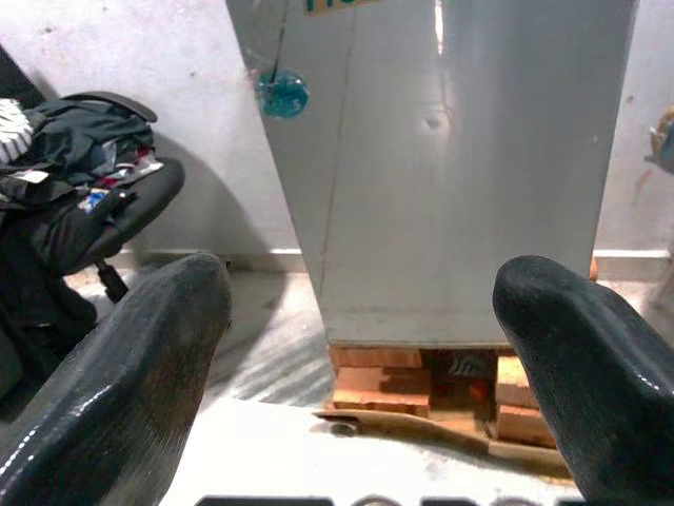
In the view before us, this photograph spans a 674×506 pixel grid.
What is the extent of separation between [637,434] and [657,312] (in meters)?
1.190

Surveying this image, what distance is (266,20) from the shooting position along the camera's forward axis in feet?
1.777

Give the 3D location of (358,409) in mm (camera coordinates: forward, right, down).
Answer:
(913, 42, 333)

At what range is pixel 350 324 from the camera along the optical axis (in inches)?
32.63

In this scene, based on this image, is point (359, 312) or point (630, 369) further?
point (359, 312)

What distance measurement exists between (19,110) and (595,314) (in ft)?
4.330

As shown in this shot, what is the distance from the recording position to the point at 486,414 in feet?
2.937

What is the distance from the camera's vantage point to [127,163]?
1.082m

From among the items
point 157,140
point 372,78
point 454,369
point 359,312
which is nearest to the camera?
point 372,78

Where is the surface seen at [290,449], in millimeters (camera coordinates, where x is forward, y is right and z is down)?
(930, -105, 426)

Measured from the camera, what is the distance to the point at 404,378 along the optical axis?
36.89 inches

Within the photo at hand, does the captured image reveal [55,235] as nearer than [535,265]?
No

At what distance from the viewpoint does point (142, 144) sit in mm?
1111

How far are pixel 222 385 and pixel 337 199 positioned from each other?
2.210ft

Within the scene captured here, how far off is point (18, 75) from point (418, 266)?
1218 mm

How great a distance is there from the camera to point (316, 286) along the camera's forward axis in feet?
2.630

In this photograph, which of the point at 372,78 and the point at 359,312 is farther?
the point at 359,312

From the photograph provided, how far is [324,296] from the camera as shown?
80.9cm

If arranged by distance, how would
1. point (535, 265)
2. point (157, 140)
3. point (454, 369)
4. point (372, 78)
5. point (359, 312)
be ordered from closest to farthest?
point (535, 265), point (372, 78), point (359, 312), point (454, 369), point (157, 140)

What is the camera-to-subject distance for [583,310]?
7.2 cm

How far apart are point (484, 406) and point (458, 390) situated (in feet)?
0.216

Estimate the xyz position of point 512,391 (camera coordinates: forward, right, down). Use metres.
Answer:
(0.758, 0.307, 0.245)

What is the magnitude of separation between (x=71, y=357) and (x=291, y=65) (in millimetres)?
571
